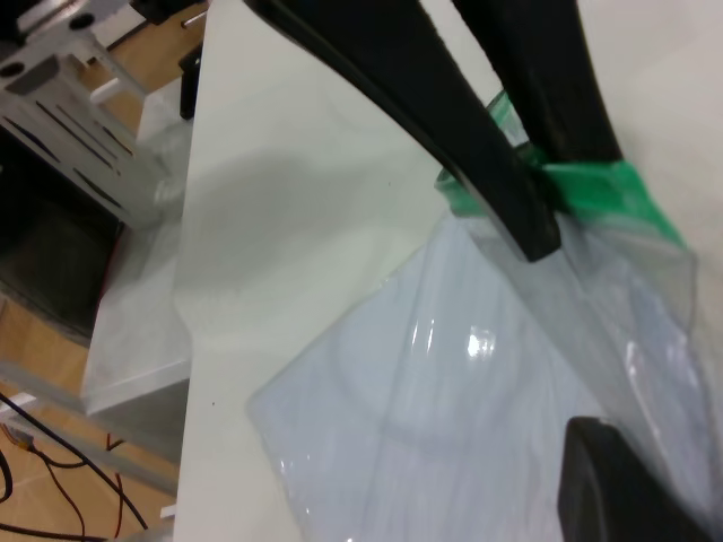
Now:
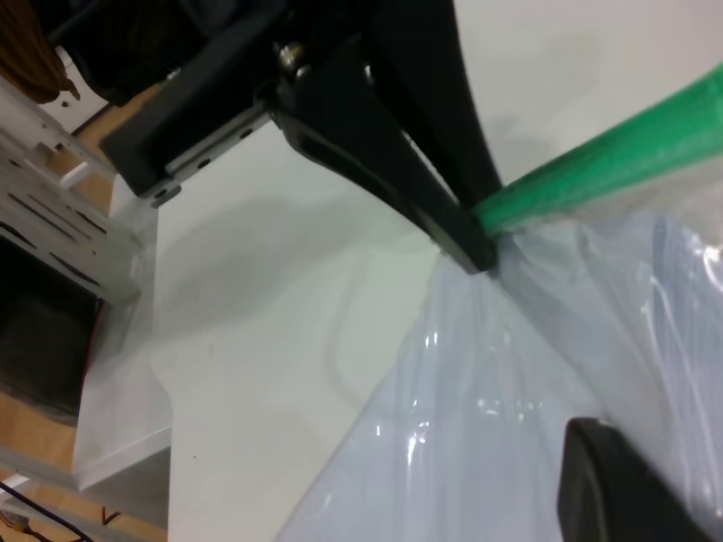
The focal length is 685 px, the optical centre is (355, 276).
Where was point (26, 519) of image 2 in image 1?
[31, 438]
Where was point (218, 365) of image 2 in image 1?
[246, 307]
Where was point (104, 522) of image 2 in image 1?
[108, 448]
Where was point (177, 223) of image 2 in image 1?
[212, 148]
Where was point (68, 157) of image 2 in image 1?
[100, 72]
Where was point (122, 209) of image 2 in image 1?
[151, 132]
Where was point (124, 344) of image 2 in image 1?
[143, 272]
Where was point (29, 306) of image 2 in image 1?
[49, 222]
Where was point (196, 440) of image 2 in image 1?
[215, 385]
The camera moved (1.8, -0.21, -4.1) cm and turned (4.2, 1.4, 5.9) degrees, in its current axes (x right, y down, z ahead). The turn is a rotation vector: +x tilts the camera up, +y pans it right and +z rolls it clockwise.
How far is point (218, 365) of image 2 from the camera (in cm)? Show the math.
Match in image 1: (246, 307)
Lens distortion: small
With the camera's turn undone = (246, 307) rotated by (-4.2, -1.4, -5.9) degrees = (234, 370)
Shift in x = 234 - 218 = 16 px
Pixels from centre = 234 - 355 = -121 px
Depth = (focal length * move right - pixels from centre * move ahead) / shift = (685 * 1.8 - (-121) * (-4.1)) / 16 = (1233 - 496.1) / 16 = 736.9 / 16 = 46.1 cm
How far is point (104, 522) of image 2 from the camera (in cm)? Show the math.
Match in image 1: (108, 448)
Lens distortion: small
With the camera's turn undone = (108, 448) rotated by (-4.2, -1.4, -5.9) degrees = (105, 531)
Shift in y = 531 - 522 = 9 px, too small to triangulate
Depth by eye ~ 105.5 cm
